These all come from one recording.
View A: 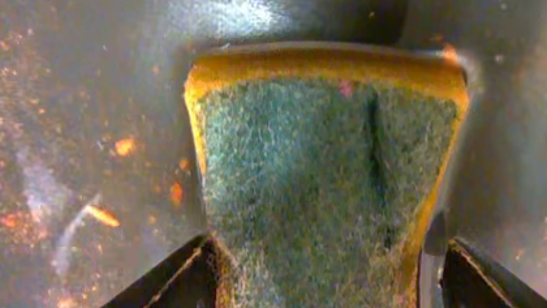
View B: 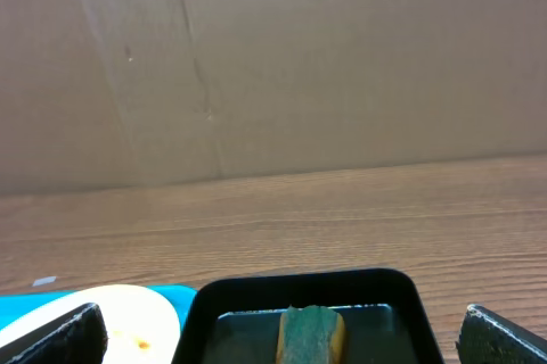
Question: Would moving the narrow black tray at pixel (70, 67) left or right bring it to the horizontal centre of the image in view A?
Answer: right

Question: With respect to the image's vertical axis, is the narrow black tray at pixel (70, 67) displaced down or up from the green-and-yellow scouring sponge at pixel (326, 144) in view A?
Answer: up

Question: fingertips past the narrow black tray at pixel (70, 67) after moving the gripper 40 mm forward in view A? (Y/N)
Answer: Y

